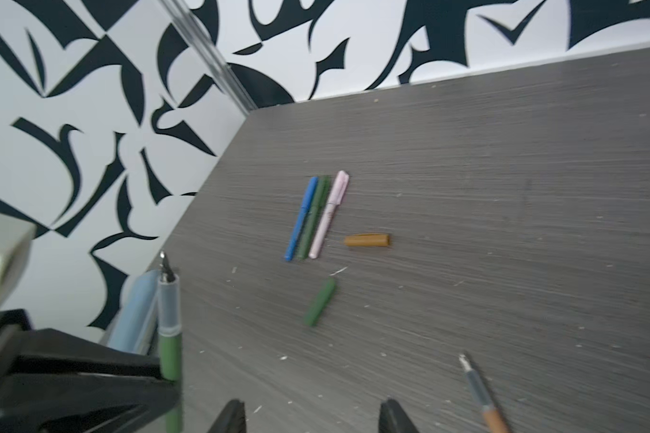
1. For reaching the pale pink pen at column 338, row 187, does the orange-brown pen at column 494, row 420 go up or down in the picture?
up
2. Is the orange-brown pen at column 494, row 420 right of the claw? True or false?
true
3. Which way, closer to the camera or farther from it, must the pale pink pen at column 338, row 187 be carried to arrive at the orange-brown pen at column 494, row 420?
closer
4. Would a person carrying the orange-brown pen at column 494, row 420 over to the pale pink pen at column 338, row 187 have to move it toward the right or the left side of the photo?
left
